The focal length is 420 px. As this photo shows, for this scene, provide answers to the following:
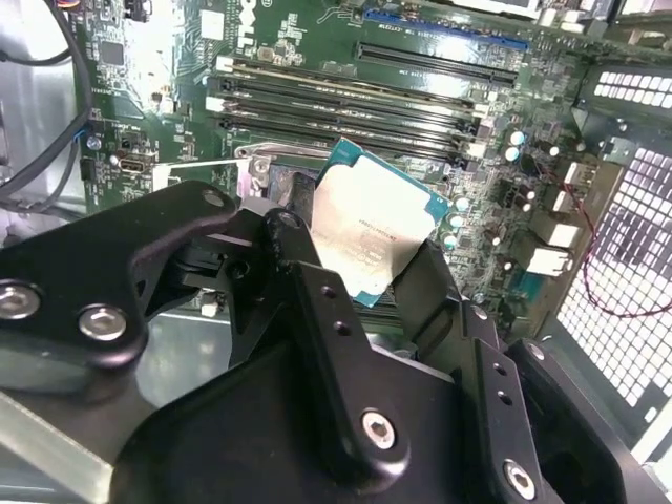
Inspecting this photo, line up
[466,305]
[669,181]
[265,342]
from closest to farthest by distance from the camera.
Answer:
[265,342] → [466,305] → [669,181]

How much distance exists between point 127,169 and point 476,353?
22.5 cm

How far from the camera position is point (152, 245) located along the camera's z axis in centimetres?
8.1

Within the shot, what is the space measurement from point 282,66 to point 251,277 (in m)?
0.165

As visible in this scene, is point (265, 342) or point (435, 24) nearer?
point (265, 342)

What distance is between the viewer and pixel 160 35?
22.3 centimetres

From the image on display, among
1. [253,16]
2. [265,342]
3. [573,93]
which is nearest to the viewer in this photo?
[265,342]

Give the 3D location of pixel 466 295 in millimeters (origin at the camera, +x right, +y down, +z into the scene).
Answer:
(97, 33, 303)

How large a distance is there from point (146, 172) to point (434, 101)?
180 millimetres

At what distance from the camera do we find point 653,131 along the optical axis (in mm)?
205

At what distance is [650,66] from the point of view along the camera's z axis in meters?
0.192

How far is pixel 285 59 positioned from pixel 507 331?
0.240 metres

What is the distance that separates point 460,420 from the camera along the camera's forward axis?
8.3cm

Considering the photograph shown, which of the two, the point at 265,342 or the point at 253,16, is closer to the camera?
the point at 265,342

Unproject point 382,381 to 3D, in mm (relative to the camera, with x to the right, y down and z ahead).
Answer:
(8, 23, 71)

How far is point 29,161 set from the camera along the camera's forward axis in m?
0.265

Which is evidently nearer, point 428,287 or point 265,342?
point 265,342

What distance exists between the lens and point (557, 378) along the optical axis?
0.342 ft

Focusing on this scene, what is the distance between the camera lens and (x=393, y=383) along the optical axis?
0.083m

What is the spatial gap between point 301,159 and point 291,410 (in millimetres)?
205

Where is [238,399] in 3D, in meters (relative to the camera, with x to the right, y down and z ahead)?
(-0.015, 0.023, 0.064)

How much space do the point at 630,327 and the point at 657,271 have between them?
31 millimetres

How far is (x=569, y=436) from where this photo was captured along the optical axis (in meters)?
0.094
